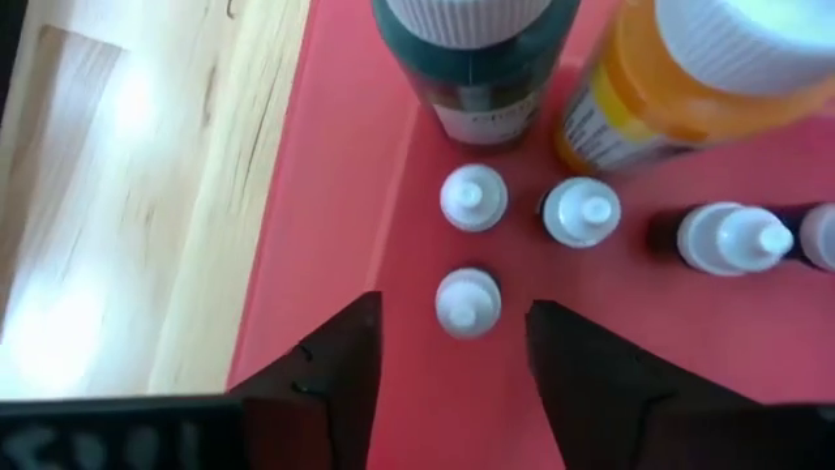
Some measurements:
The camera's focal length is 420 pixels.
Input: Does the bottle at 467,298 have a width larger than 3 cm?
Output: No.
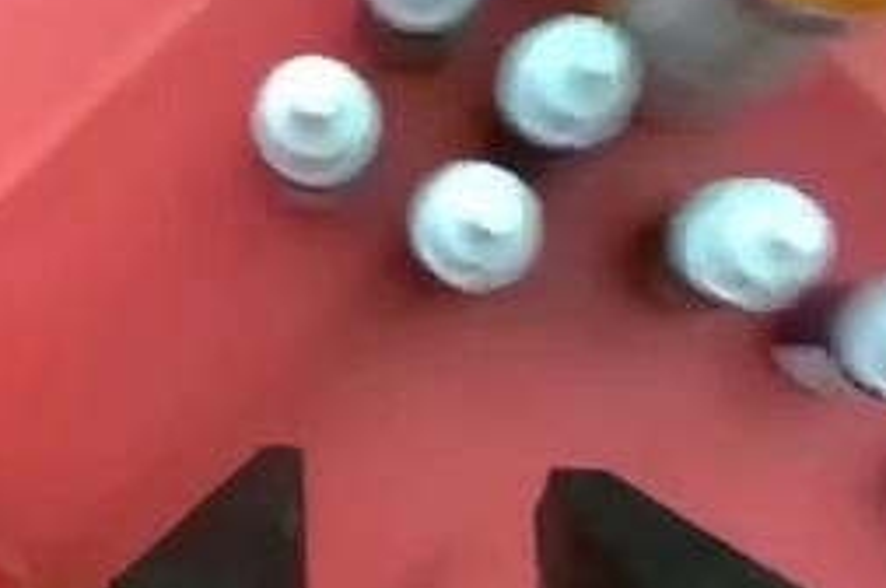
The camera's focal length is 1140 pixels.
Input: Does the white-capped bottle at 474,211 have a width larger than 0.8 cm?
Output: Yes.
